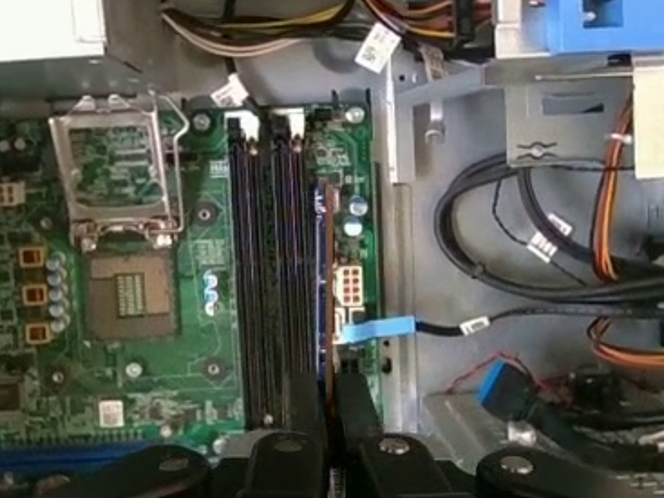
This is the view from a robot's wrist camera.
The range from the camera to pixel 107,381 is 342 millimeters.
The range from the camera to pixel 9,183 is 320 millimeters.
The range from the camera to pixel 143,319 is 337 millimeters.
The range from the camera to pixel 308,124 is 330 millimeters.
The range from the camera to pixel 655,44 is 188 millimeters.
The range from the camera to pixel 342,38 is 329 millimeters.
